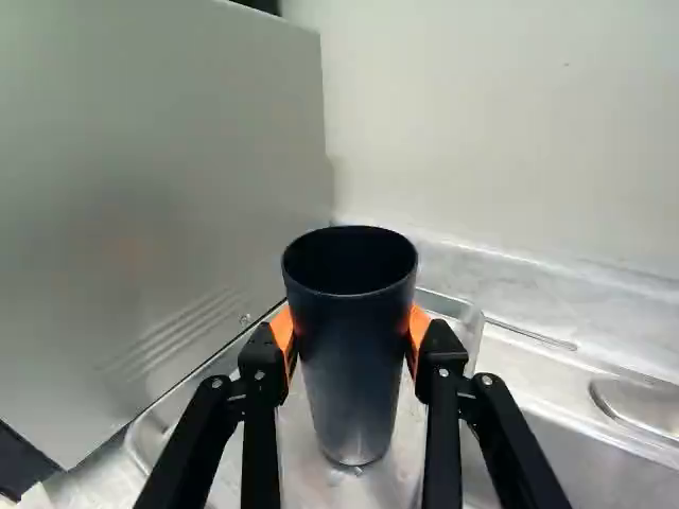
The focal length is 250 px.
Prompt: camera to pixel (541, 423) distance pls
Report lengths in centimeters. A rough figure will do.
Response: 24 centimeters

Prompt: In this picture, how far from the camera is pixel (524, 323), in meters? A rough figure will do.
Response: 0.33 meters

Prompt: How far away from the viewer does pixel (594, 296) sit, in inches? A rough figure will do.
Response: 11 inches

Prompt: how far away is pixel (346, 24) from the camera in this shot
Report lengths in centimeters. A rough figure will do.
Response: 31 centimeters

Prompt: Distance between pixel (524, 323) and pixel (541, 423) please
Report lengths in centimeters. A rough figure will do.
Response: 13 centimeters

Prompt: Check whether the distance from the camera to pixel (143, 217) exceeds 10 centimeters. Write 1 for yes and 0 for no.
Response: 1

